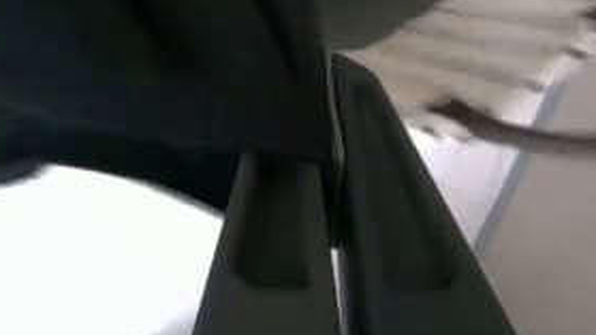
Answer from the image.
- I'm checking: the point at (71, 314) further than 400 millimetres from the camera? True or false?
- True.
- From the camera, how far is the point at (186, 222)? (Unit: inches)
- About 34.0 inches.
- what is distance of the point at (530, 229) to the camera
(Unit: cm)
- I'd say 113.7 centimetres.
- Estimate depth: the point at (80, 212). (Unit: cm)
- Somewhere near 78.2 centimetres.
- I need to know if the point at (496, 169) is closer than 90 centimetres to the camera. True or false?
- False.
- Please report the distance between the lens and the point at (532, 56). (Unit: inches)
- Estimated at 16.5 inches.
